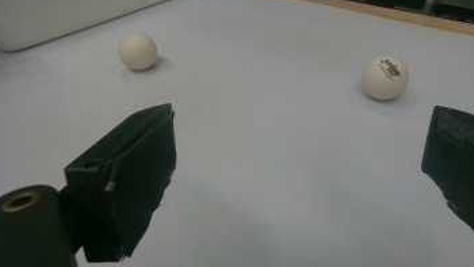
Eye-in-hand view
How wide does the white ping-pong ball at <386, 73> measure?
roughly 1.5 in
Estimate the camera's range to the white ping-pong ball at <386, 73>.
roughly 9.8 in
